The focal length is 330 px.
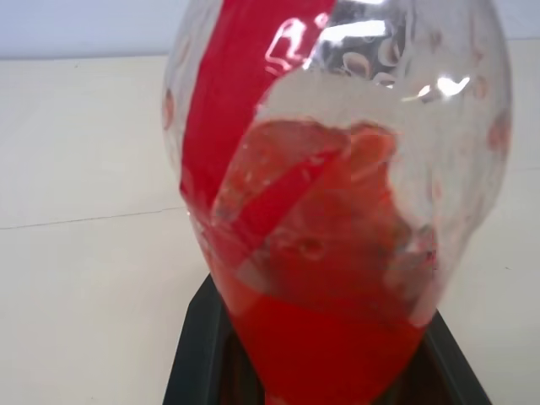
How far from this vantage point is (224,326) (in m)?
0.063

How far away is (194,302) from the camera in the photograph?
0.070 m

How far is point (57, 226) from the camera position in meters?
0.179

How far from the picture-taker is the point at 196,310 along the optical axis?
68 millimetres

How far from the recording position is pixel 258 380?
64mm

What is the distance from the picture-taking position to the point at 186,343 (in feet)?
0.201

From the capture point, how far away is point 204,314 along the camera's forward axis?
2.59 inches
